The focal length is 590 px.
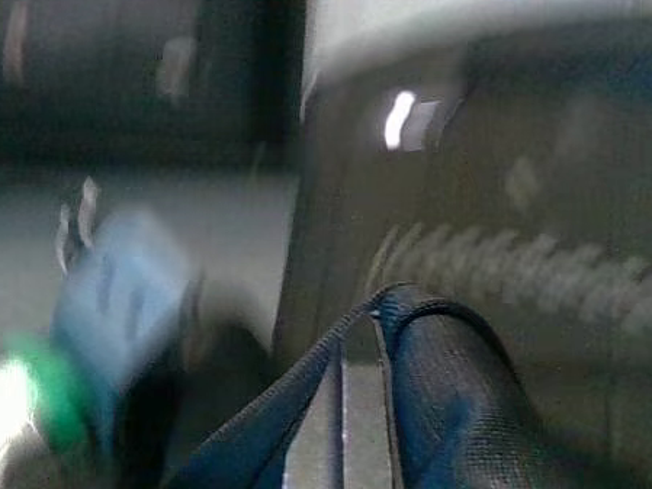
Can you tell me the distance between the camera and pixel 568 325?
317mm

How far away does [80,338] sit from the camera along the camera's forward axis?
0.225 metres

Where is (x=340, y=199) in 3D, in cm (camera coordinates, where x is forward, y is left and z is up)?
(43.2, -1.1, 3.3)

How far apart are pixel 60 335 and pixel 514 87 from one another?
0.869 feet

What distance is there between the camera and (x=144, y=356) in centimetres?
20.3

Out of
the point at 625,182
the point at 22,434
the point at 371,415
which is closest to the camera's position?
the point at 371,415

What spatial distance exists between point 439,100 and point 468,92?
0.069ft

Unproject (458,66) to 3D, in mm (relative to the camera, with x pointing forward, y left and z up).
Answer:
(357, -81, 108)

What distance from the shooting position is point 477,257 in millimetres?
356

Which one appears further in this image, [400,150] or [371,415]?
[400,150]

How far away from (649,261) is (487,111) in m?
0.123

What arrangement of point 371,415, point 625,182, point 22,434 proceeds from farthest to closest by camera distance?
point 625,182 > point 22,434 > point 371,415

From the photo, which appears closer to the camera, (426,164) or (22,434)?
(22,434)

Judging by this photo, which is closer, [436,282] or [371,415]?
[371,415]

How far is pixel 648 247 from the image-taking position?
0.287 meters

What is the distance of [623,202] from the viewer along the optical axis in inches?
11.54

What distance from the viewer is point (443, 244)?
0.373 metres

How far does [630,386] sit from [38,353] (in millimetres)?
275

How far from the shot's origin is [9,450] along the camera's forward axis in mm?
208

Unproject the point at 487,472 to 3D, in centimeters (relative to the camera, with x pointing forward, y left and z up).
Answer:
(6.5, -1.8, -2.5)

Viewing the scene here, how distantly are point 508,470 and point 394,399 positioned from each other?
0.87 inches

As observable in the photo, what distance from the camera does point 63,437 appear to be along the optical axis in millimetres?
210
